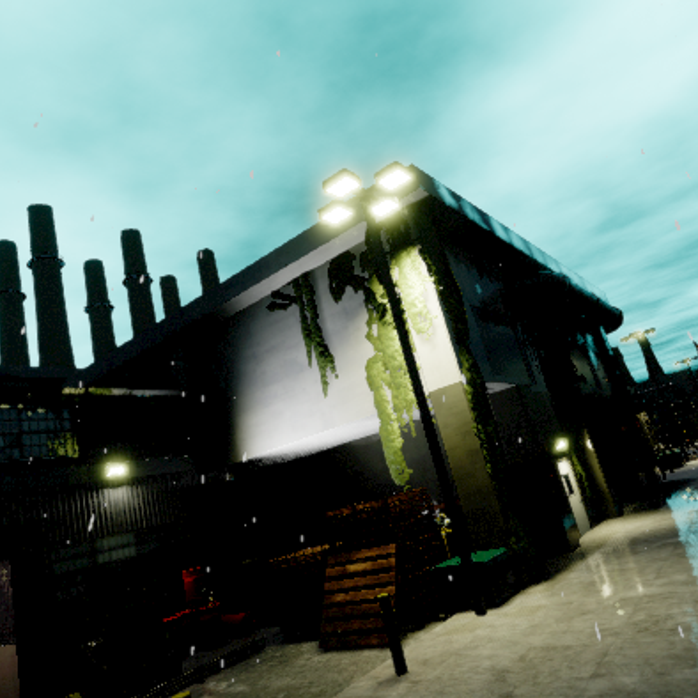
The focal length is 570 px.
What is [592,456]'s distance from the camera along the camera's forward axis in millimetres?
21635

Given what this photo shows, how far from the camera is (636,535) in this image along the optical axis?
16406 mm

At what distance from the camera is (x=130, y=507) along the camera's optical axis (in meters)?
16.3

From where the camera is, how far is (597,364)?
98.4 feet

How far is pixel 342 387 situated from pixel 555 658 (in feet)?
32.3

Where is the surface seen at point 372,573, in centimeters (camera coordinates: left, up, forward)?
(-51, -502, 1274)

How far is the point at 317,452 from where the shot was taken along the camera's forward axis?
877 inches

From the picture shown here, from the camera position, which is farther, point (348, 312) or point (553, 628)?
point (348, 312)

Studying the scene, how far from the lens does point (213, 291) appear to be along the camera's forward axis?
19.1m

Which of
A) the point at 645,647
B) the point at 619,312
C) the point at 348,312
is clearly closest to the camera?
the point at 645,647

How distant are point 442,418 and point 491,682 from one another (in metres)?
7.21

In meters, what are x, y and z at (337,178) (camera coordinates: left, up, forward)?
(0.29, 3.92, 12.96)

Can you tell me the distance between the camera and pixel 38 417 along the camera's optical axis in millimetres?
15188

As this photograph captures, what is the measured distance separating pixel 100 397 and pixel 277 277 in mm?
6469

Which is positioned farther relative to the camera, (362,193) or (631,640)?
(362,193)

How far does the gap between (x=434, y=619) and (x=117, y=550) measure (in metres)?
8.96

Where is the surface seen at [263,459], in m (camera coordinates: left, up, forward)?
(3.17, -4.01, 20.51)

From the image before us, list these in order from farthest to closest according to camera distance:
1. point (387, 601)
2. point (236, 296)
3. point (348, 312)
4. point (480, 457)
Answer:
point (236, 296), point (348, 312), point (480, 457), point (387, 601)

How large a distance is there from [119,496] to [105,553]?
1.56 metres

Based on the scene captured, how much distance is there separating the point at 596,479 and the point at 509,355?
6242 millimetres

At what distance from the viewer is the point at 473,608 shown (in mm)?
12006

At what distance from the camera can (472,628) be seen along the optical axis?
10720 millimetres

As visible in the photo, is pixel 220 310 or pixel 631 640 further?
pixel 220 310
